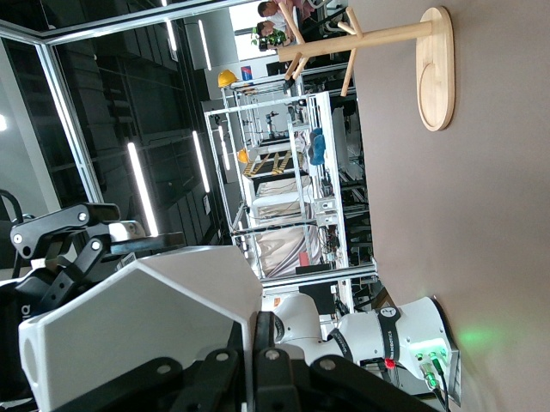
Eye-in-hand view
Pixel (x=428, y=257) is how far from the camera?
845 mm.

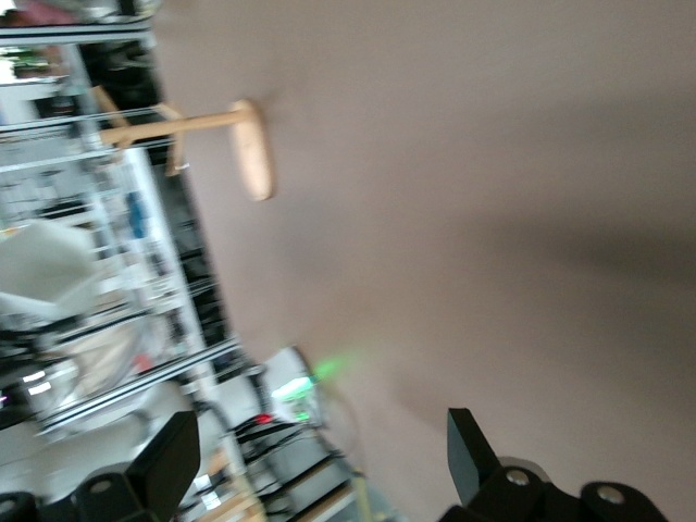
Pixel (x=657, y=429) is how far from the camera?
370 mm.

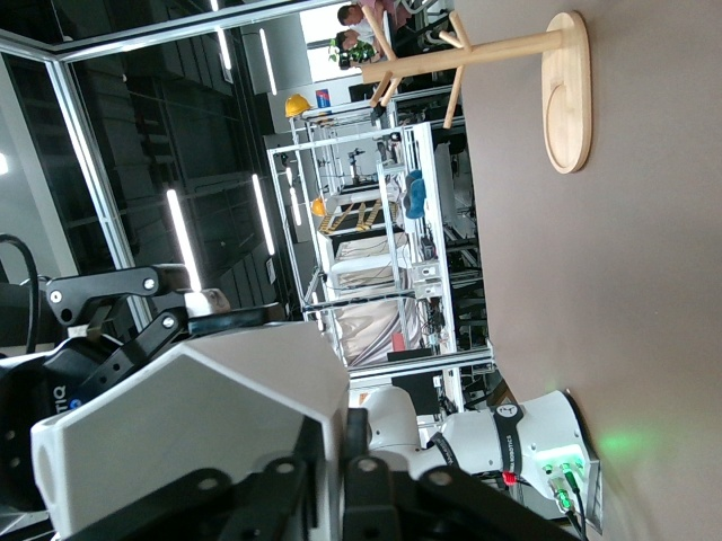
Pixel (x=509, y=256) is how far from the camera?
1119 mm.

